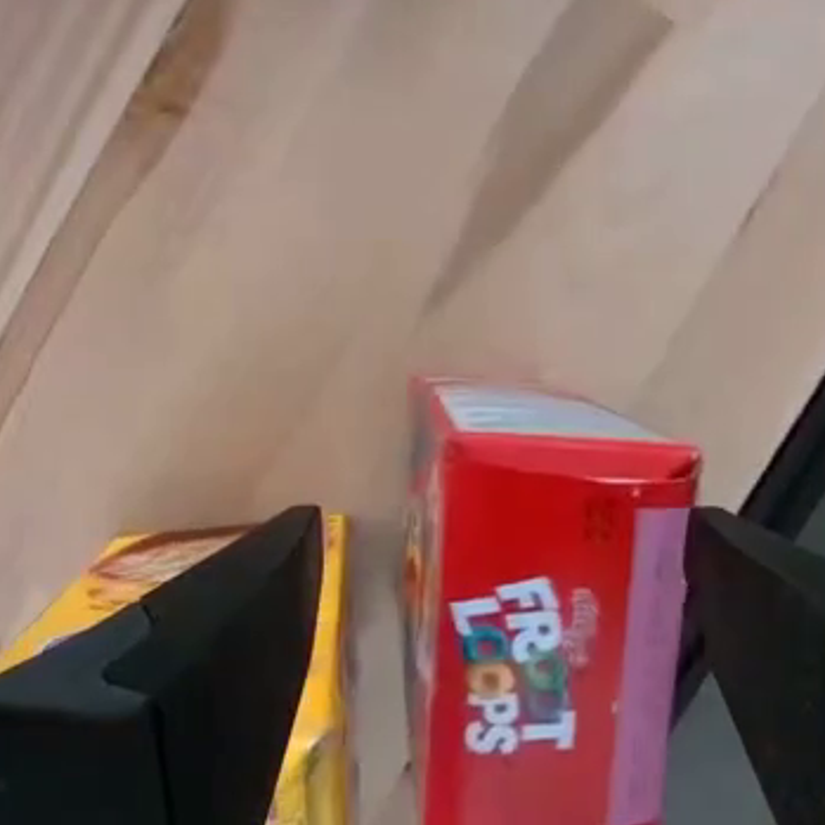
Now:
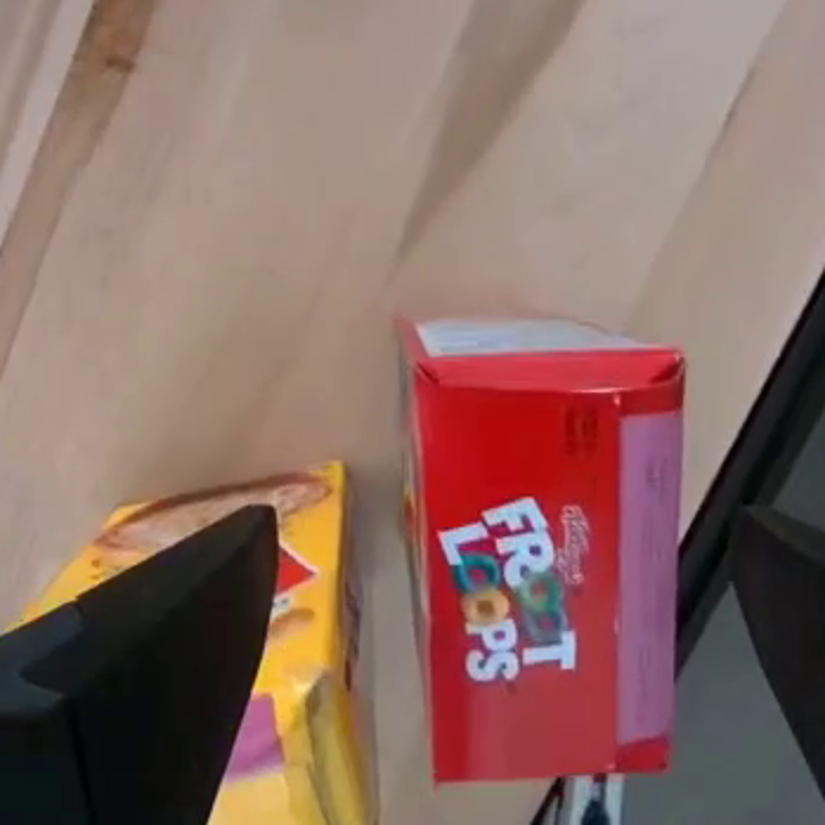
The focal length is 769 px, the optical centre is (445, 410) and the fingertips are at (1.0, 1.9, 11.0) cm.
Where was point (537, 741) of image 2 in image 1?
[529, 818]
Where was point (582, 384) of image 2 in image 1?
[603, 473]
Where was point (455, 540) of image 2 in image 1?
[466, 611]
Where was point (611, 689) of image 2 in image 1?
[604, 771]
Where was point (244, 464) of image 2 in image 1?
[247, 506]
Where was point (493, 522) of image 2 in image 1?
[506, 598]
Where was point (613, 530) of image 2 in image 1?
[620, 617]
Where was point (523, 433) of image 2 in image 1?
[542, 515]
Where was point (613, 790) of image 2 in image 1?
out of view
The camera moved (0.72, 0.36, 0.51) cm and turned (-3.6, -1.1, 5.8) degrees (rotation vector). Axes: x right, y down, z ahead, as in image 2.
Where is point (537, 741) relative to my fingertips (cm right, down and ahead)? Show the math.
In image 1: (529, 818)
Lens distortion: small
Without the rotation = (529, 818) rotated by (3.6, 1.1, -5.8) degrees = (579, 748)
Parallax in x = 579 − 537 = 42 px
Pixels from centre = 579 − 445 = 134 px
Depth = (focal length × move right − pixels from centre × move ahead) / parallax = (769 × 0.72 − 134 × 0.51) / 42 = (553.68 − 68.34) / 42 = 485.34 / 42 = 11.6 cm
Right of the camera = (x − centre x) × depth / focal length = (537 − 445) × 11.6 / 769 = 1.4 cm
Down from the camera = (y − centre y) × depth / focal length = (741 − 410) × 11.6 / 769 = 5.0 cm
Offset = (right, down, depth) − fingertips = (1.4, 5.0, 11.6) − (1.0, 1.9, 11.0) = (0.4, 3.1, 0.6) cm
Would closing now pinch that exact spot? no
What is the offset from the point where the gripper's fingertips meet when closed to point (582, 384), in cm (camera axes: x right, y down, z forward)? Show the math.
In image 1: (603, 473)
Lens distortion: small
Without the rotation = (603, 473) rotated by (3.6, 1.1, -5.8) degrees = (621, 408)
Parallax in x = 621 − 582 = 39 px
Pixels from centre = 621 − 445 = 176 px
Depth = (focal length × move right − pixels from centre × move ahead) / parallax = (769 × 0.72 − 176 × 0.51) / 39 = (553.68 − 89.76) / 39 = 463.92 / 39 = 11.9 cm
Right of the camera = (x − centre x) × depth / focal length = (582 − 445) × 11.9 / 769 = 2.1 cm
Down from the camera = (y − centre y) × depth / focal length = (384 − 410) × 11.9 / 769 = -0.4 cm
Offset = (right, down, depth) − fingertips = (2.1, -0.4, 11.9) − (1.0, 1.9, 11.0) = (1.1, -2.3, 0.9) cm
Would closing now pinch that exact spot? no
